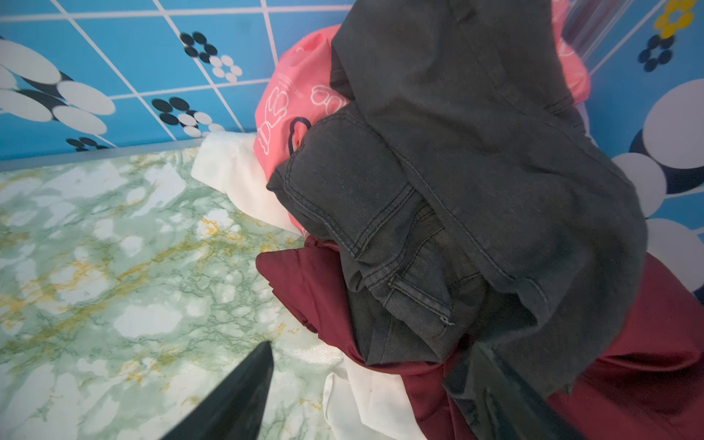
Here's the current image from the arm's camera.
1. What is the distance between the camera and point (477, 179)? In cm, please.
23.0 cm.
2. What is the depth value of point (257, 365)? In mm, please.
80 mm.
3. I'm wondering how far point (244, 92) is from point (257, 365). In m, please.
0.400 m.
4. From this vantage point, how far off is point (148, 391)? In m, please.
0.289 m.
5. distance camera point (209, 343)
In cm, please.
30.6 cm.
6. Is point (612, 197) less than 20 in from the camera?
Yep.
